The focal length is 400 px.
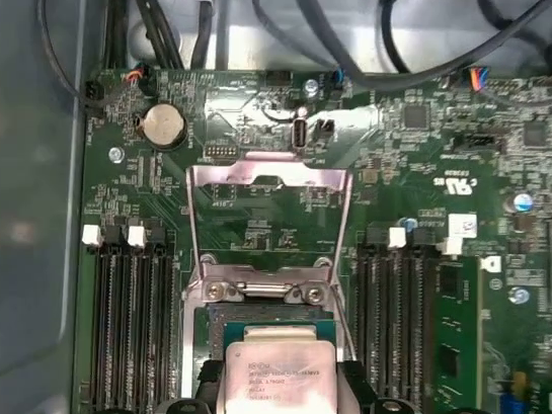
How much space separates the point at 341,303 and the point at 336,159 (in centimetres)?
6.9

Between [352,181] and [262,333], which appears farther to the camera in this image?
[352,181]

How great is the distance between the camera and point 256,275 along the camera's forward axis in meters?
0.188

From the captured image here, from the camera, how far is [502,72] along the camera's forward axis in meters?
0.213

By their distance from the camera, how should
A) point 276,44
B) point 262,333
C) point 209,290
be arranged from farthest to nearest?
point 276,44
point 209,290
point 262,333

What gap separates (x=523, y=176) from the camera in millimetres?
199

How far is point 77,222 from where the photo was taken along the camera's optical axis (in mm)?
189

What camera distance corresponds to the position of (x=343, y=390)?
0.453ft

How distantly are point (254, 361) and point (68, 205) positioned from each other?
0.367ft

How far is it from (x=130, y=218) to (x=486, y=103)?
18.3 cm

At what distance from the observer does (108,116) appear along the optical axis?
0.644ft

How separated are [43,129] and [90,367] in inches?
4.35

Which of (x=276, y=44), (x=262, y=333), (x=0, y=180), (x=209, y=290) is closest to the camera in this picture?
(x=0, y=180)

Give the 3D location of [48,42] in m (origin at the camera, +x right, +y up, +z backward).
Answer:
(-0.093, 0.067, -0.160)

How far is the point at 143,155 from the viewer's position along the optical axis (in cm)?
19.5

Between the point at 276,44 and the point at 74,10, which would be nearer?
the point at 74,10

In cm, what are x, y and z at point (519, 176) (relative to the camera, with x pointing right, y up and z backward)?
(11.8, 1.5, -19.9)

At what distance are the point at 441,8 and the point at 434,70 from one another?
0.166 feet

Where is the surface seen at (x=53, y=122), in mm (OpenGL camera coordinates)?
(-97, 36, -170)

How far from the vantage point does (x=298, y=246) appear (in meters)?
0.192

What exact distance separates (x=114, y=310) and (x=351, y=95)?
6.08 inches

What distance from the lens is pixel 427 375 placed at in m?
0.184

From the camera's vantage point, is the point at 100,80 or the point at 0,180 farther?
the point at 100,80
